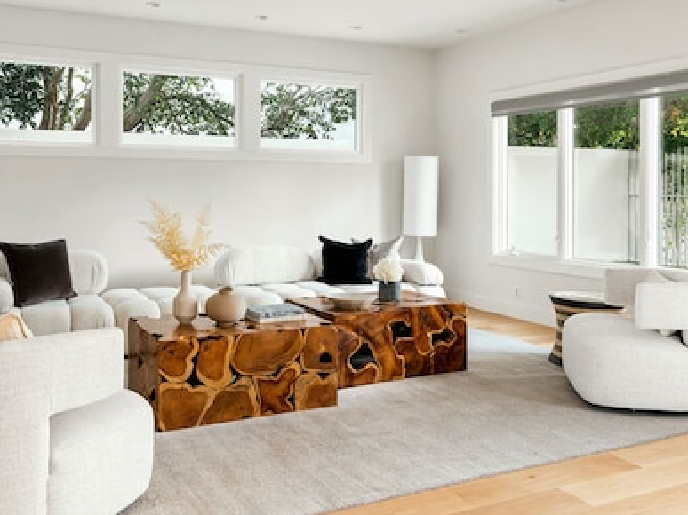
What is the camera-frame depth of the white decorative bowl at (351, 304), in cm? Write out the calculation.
Edges: (327, 301), (371, 301)
Physical size across the view ~ 28.6 cm
Apparent size = 371 - 327 = 44 px
Focal length ~ 720 px
Distance = focal length * physical size / apparent size = 720 * 28.6 / 44 = 468.0 cm
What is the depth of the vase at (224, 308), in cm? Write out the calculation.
Edges: (205, 306), (247, 306)
Physical size across the view ~ 22.2 cm
Apparent size = 247 - 205 = 42 px
Distance = focal length * physical size / apparent size = 720 * 22.2 / 42 = 380.6 cm
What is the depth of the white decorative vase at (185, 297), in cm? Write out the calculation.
Edges: (185, 269), (185, 324)
Physical size across the view ~ 29.5 cm
Apparent size = 324 - 269 = 55 px
Distance = focal length * physical size / apparent size = 720 * 29.5 / 55 = 386.2 cm
